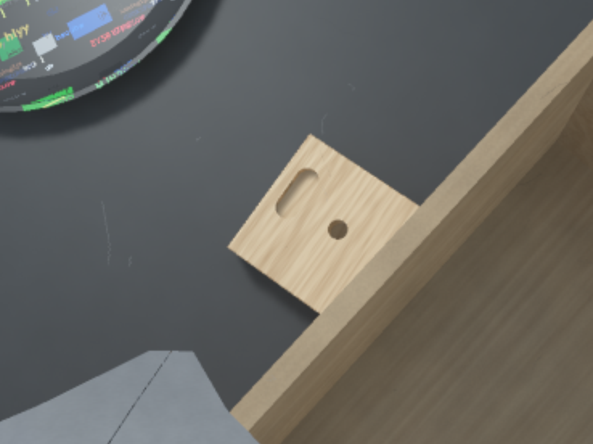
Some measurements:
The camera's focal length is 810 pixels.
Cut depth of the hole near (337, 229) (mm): 10
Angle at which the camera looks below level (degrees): 77
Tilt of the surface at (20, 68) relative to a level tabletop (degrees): 0
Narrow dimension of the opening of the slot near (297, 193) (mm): 11
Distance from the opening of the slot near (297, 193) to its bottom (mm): 5
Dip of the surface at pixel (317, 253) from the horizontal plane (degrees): 0
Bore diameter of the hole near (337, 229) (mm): 9
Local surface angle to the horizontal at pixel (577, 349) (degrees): 0
